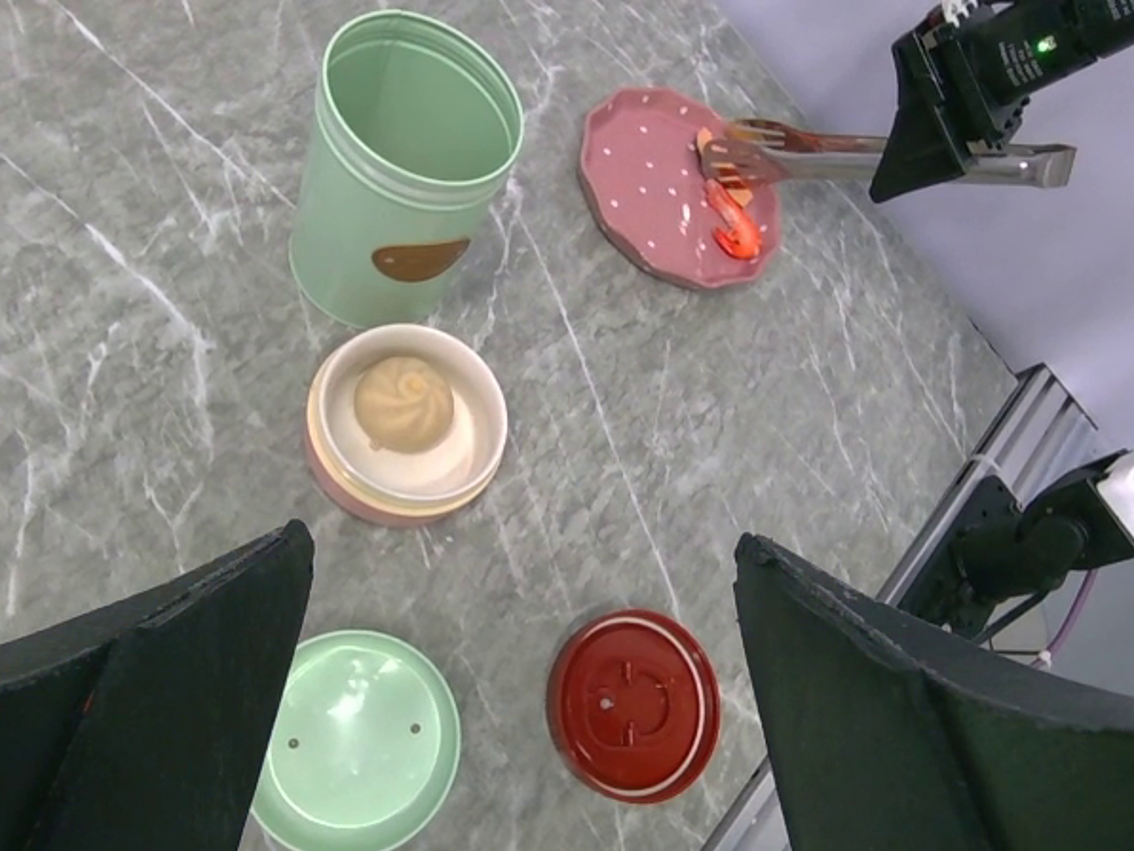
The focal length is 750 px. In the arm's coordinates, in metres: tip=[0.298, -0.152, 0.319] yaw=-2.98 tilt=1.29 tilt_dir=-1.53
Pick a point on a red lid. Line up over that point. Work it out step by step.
Red lid: at (633, 703)
Going straight down, the gripper lands at: (332, 680)
Offset right in the image ≈ 0.190 m
Offset up in the image ≈ -0.004 m
Image right, in the arm's axes = (cos(yaw), sin(yaw)) = (cos(-2.98), sin(-2.98)) = (-0.987, -0.161)
Image up, in the arm's axes = (-sin(yaw), cos(yaw)) = (0.161, -0.987)
Move = offset right × image right + offset up × image up = 0.190 × (-0.987, -0.161) + (-0.004) × (0.161, -0.987) = (-0.188, -0.027) m
Goal = tip + move = (0.298, -0.152) + (-0.188, -0.027) = (0.110, -0.179) m
Length of the move = √((-0.188)² + (-0.027)²) = 0.190 m
Lined up before moving (within 0.02 m)? 0.190 ≥ 0.02, so no
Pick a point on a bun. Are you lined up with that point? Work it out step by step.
Bun: at (401, 403)
Going straight down, the gripper lands at: (332, 680)
Offset right in the image ≈ 0.017 m
Offset up in the image ≈ 0.151 m
Image right, in the arm's axes = (cos(yaw), sin(yaw)) = (cos(-2.98), sin(-2.98)) = (-0.987, -0.161)
Image up, in the arm's axes = (-sin(yaw), cos(yaw)) = (0.161, -0.987)
Move = offset right × image right + offset up × image up = 0.017 × (-0.987, -0.161) + 0.151 × (0.161, -0.987) = (0.008, -0.152) m
Goal = tip + move = (0.298, -0.152) + (0.008, -0.152) = (0.306, -0.304) m
Length of the move = √(0.008² + (-0.152)²) = 0.152 m
Lined up (within 0.02 m)? 0.152 ≥ 0.02, so no
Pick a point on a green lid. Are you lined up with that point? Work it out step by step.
Green lid: at (354, 745)
Going straight down, the gripper lands at: (332, 680)
Offset right in the image ≈ 0.016 m
Offset up in the image ≈ -0.033 m
Image right, in the arm's axes = (cos(yaw), sin(yaw)) = (cos(-2.98), sin(-2.98)) = (-0.987, -0.161)
Image up, in the arm's axes = (-sin(yaw), cos(yaw)) = (0.161, -0.987)
Move = offset right × image right + offset up × image up = 0.016 × (-0.987, -0.161) + (-0.033) × (0.161, -0.987) = (-0.021, 0.030) m
Goal = tip + move = (0.298, -0.152) + (-0.021, 0.030) = (0.277, -0.122) m
Length of the move = √((-0.021)² + 0.030²) = 0.037 m
Lined up (within 0.02 m)? 0.037 ≥ 0.02, so no
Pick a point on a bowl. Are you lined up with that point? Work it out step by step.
Bowl: at (335, 475)
Going straight down, the gripper lands at: (332, 680)
Offset right in the image ≈ -0.014 m
Offset up in the image ≈ 0.106 m
Image right, in the arm's axes = (cos(yaw), sin(yaw)) = (cos(-2.98), sin(-2.98)) = (-0.987, -0.161)
Image up, in the arm's axes = (-sin(yaw), cos(yaw)) = (0.161, -0.987)
Move = offset right × image right + offset up × image up = -0.014 × (-0.987, -0.161) + 0.106 × (0.161, -0.987) = (0.031, -0.102) m
Goal = tip + move = (0.298, -0.152) + (0.031, -0.102) = (0.329, -0.254) m
Length of the move = √(0.031² + (-0.102)²) = 0.107 m
Lined up (within 0.02 m)? 0.107 ≥ 0.02, so no
